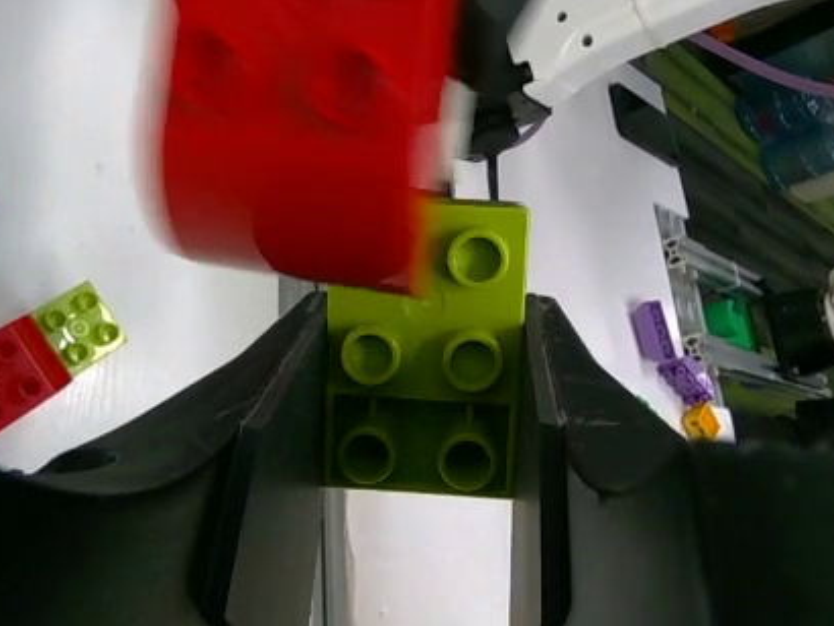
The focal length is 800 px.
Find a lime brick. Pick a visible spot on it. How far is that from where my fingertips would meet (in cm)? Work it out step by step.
Where the fingertips would meet: at (409, 318), depth ≈ 14.9 cm
Lime brick: at (78, 324), depth ≈ 33.2 cm
Forward = object depth - fingertip depth = 33.2 - 14.9 = 18.3 cm
Right of the fingertips ≈ -14.5 cm
Down from the fingertips ≈ 2.3 cm
Total distance = sqrt(forward^2 + right^2 + down^2) = sqrt(18.3^2 + (-14.5)^2 + 2.3^2) = 23.5 cm
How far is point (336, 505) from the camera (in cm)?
46.7
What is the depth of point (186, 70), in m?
0.09
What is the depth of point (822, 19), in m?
4.05
